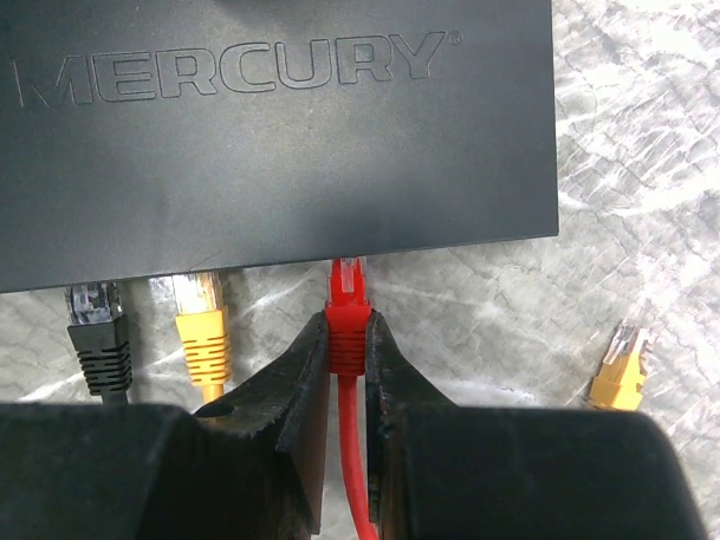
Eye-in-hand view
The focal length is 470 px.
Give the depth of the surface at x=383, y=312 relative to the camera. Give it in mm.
153
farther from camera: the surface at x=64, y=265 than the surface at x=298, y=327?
No
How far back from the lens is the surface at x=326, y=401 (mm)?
123
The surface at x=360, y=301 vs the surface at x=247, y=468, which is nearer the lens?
surface at x=247, y=468
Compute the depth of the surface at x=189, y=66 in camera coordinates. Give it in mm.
114
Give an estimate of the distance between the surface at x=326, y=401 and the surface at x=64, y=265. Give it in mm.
76
